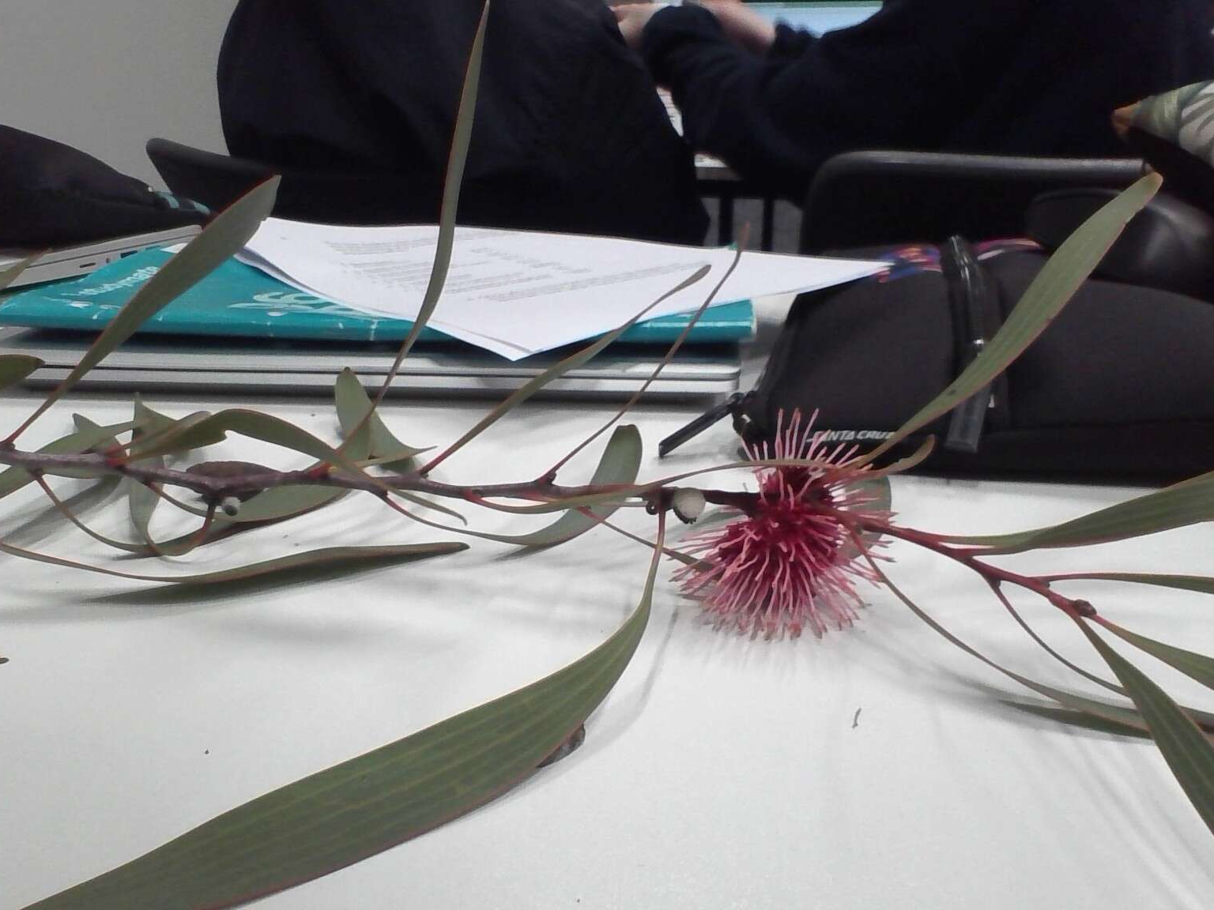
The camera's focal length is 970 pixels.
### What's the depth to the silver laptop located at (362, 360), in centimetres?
38

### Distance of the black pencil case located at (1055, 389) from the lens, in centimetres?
31

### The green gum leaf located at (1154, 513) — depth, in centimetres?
21

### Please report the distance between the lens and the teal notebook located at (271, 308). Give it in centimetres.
40

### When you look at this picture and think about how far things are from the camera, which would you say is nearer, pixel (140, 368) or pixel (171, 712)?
pixel (171, 712)

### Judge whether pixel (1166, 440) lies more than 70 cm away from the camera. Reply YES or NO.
NO

